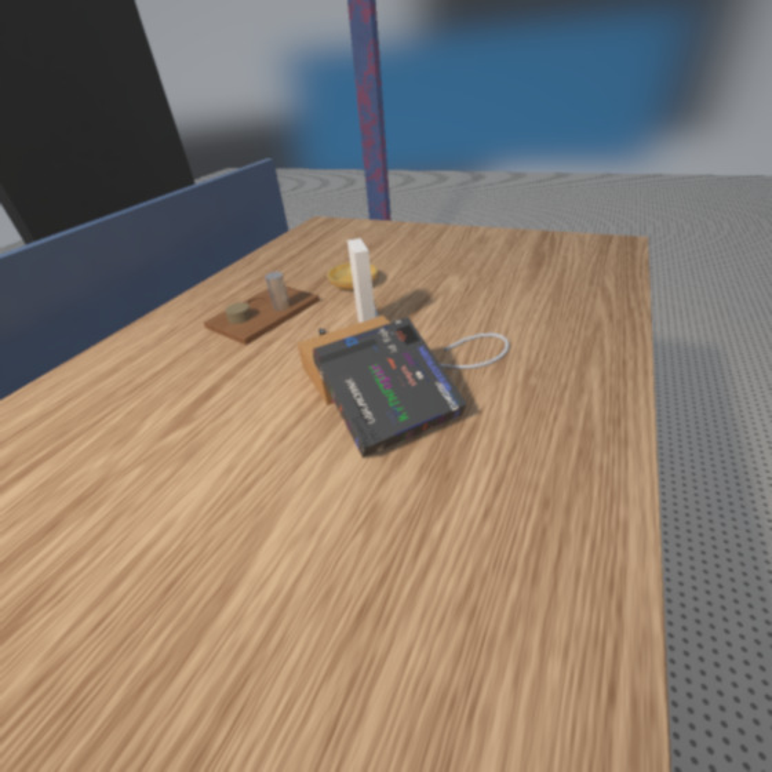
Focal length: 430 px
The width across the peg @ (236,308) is 4 cm.
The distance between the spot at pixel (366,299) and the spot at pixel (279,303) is 17 cm.
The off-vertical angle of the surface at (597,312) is 90 deg.
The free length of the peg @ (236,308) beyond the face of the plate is 2 cm.
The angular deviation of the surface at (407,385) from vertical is 68 deg.
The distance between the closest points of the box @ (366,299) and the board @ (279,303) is 11 cm.
